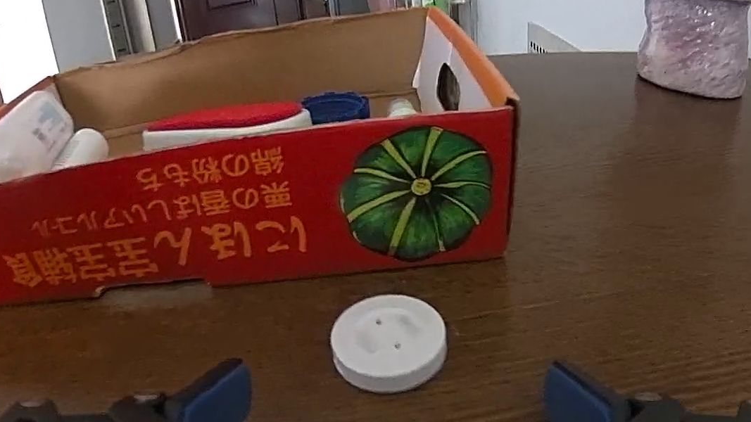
Could a parallel gripper set to 87 millimeters close around the white puck? (yes/no)
Yes.

Tell me the distance from the viewpoint to the white bottle seen at (24, 143). Answer in a sentence.
The camera depth at the white bottle seen at (24, 143) is 217 millimeters.

